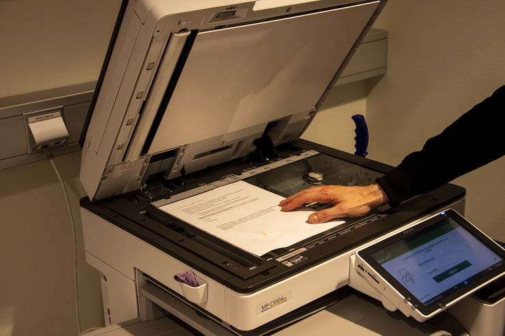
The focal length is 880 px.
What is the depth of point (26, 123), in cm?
148.8
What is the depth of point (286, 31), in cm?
136.2
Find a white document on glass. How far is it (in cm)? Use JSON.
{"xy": [246, 217], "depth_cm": 140.7}
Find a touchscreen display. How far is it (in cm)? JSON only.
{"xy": [437, 260], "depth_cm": 131.3}
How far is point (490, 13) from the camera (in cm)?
185.9
